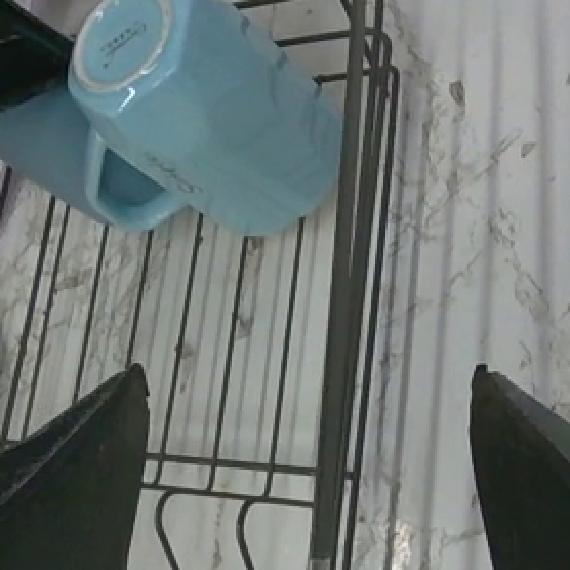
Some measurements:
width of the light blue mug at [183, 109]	11.8 cm
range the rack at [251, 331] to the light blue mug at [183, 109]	13.6 cm
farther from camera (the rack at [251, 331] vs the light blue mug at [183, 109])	The rack
